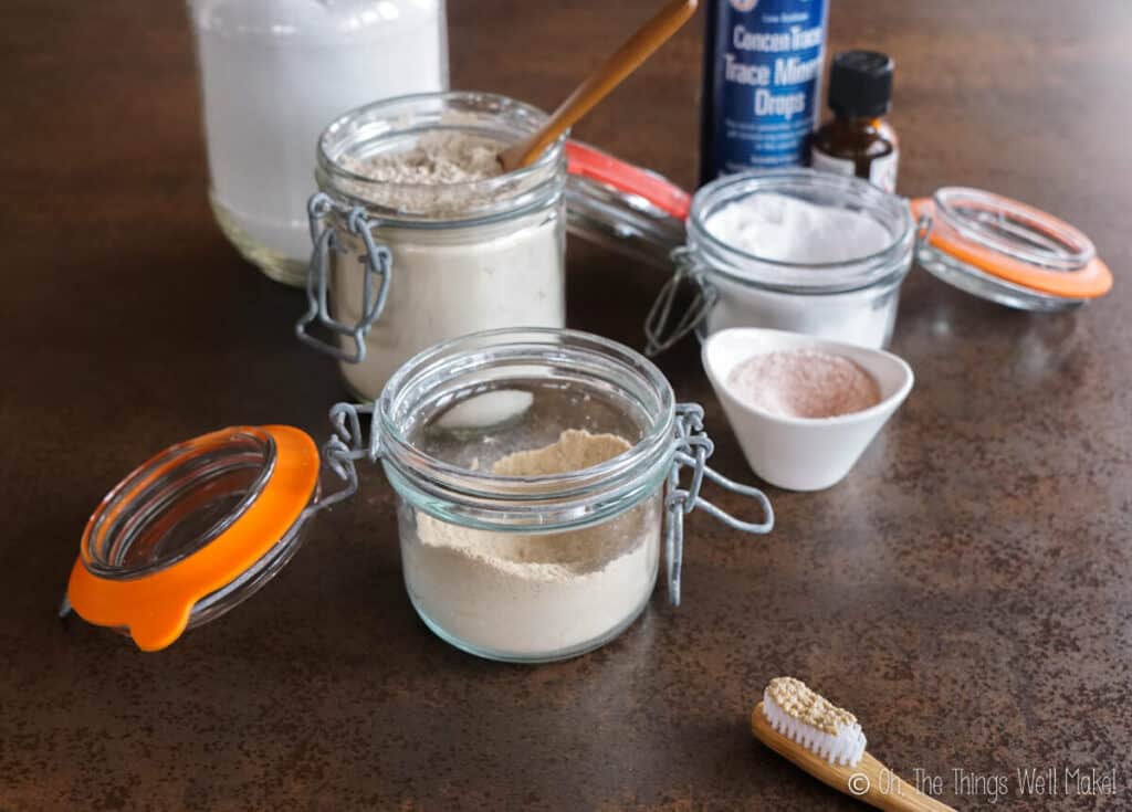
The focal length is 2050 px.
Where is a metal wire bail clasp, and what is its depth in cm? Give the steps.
Position in the image: (692, 498)
Opposite edges: (678, 605), (699, 403)
Apparent size = √((699 − 678)² + (605 − 403)²) = 203 px
Actual size ≈ 6.2 cm
Distance from the camera = focal length × actual size / apparent size = 2050 × 6.2 / 203 = 62.6 cm
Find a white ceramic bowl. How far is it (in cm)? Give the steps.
Position in the image: (803, 435)
Opposite edges: (708, 377), (878, 431)
Apparent size = √((878 − 708)² + (431 − 377)²) = 178 px
Actual size ≈ 6.0 cm
Distance from the camera = focal length × actual size / apparent size = 2050 × 6.0 / 178 = 69.1 cm
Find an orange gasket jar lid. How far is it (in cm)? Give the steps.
Position in the image: (196, 531)
Opposite edges: (81, 615), (314, 443)
Apparent size = √((314 − 81)² + (615 − 443)²) = 290 px
Actual size ≈ 8.7 cm
Distance from the camera = focal length × actual size / apparent size = 2050 × 8.7 / 290 = 61.5 cm
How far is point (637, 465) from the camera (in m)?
0.599
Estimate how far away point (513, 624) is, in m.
0.609
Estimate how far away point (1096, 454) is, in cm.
71.2
